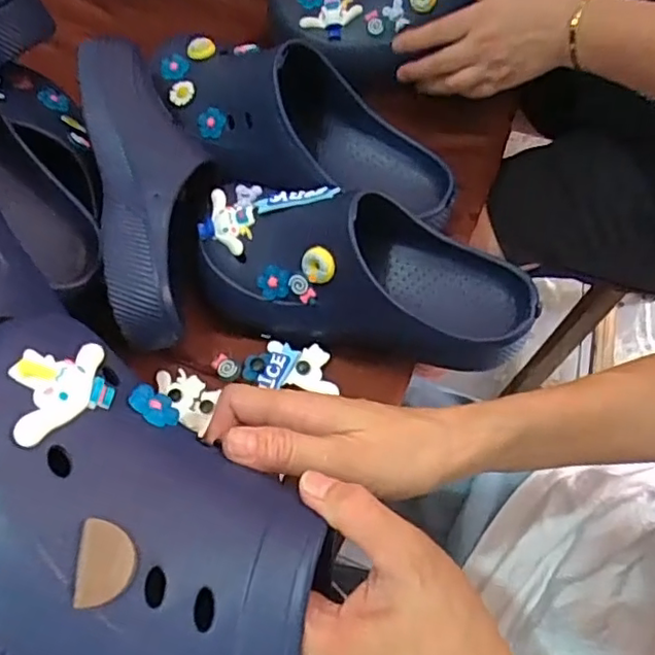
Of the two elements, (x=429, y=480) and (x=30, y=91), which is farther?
(x=30, y=91)

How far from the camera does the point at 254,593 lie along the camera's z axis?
9.77 inches

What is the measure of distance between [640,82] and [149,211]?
0.381 metres

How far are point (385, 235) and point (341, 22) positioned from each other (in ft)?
0.824

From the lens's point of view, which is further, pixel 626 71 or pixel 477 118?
pixel 477 118

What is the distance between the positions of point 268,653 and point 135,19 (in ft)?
2.279

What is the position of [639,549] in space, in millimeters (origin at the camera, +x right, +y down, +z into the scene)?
(211, 150, 422)

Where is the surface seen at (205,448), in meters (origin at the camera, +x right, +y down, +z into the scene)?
(-0.056, 0.056, 0.287)

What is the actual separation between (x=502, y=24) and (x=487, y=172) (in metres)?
0.123

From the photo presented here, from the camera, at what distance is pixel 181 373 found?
468 mm

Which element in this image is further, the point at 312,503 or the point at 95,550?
the point at 312,503

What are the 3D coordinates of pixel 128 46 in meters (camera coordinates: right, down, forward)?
(-0.160, -0.225, 0.500)

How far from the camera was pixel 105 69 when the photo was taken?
48.1 cm

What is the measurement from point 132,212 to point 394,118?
0.286 m

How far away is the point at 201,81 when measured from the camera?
54.9cm

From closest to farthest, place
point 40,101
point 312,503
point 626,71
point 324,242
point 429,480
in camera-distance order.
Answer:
point 312,503 < point 429,480 < point 324,242 < point 626,71 < point 40,101

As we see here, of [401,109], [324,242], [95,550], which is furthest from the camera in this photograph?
[401,109]

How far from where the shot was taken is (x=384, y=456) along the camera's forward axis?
28.7cm

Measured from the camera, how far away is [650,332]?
1.235m

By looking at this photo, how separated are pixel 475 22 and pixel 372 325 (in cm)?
28.7

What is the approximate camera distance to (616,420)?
352mm

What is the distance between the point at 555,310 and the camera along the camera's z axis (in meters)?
1.255

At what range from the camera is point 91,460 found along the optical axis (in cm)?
25.1
